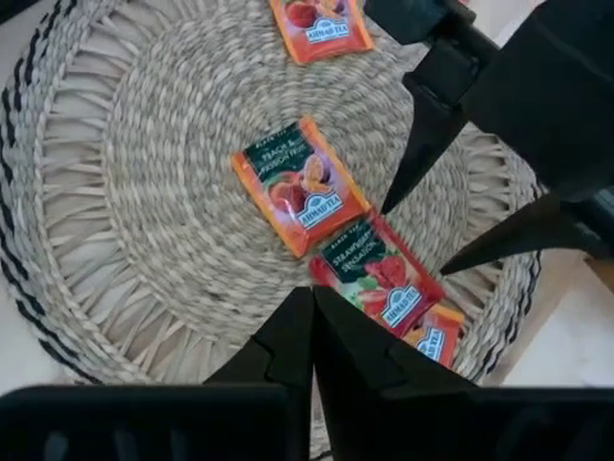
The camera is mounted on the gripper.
**What's the spatial distance between the spot at (120, 355) and the spot at (539, 72) (meters)? Tell me briefly.**
Approximately 0.226 meters.

**What's the spatial distance between the spot at (114, 44) and the spot at (128, 18) (meters)? Tell me briefly.**
Approximately 0.021 meters.

**What's the spatial distance between the spot at (456, 350) and the spot at (507, 290) (meters)? Tell me briefly.**
Approximately 0.060 meters.

**Quick one: depth of the spot at (507, 290) (meters)? Tell me briefly.**
About 0.297 meters from the camera.

**Depth of the spot at (120, 355) from the viewer (meters)? Tell me briefly.**
Estimated at 0.222 meters.

